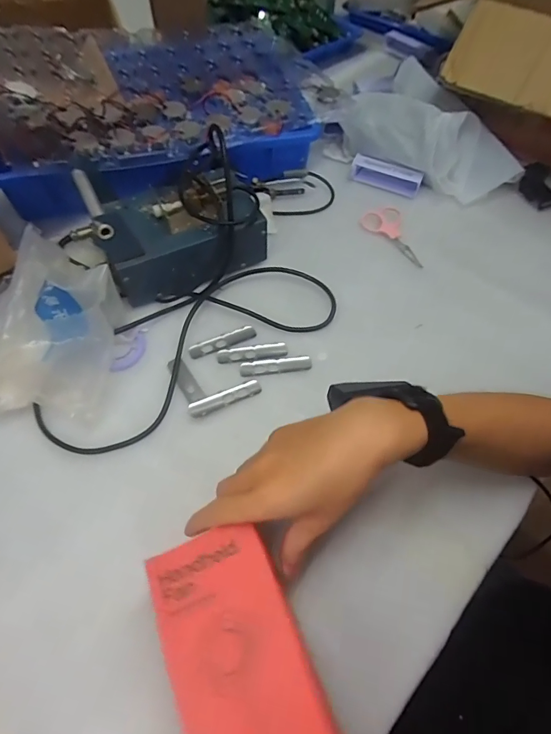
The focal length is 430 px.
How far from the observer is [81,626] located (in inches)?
14.13

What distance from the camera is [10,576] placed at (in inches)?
14.75

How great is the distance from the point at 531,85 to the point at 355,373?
54.2 cm

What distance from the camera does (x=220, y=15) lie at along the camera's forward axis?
724mm

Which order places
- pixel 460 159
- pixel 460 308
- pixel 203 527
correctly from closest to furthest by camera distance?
pixel 203 527
pixel 460 308
pixel 460 159

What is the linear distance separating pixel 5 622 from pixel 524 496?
468 millimetres

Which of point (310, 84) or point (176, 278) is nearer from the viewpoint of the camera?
point (176, 278)

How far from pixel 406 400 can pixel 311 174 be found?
430mm

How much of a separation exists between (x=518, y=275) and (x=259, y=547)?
47.3 cm

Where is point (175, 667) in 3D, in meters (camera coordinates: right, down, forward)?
(-0.063, 0.188, 0.267)

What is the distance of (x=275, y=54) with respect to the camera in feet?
2.17

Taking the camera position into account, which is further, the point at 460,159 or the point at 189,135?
the point at 460,159

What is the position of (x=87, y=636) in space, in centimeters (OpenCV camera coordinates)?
(-15.6, 22.4, 35.5)

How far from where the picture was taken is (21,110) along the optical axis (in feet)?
1.54

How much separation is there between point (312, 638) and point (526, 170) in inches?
25.88

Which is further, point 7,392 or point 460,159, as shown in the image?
point 460,159

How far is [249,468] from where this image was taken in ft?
1.03

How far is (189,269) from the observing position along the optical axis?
495 millimetres

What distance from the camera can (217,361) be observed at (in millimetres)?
469

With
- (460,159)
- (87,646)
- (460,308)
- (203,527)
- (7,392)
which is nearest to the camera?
(203,527)

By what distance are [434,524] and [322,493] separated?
0.502 feet

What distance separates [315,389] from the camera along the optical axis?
0.45 meters

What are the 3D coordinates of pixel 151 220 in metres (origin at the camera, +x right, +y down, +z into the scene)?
(-0.140, -0.166, 0.483)
